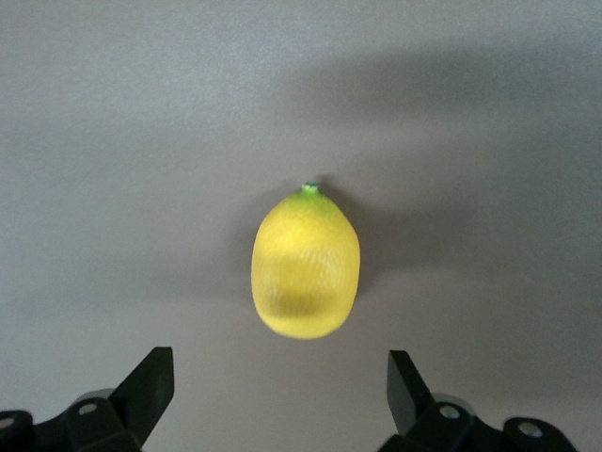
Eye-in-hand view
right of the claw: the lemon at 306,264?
yes
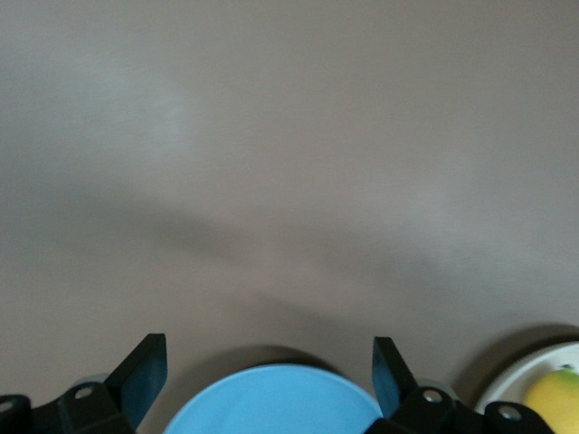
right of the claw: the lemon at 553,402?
yes
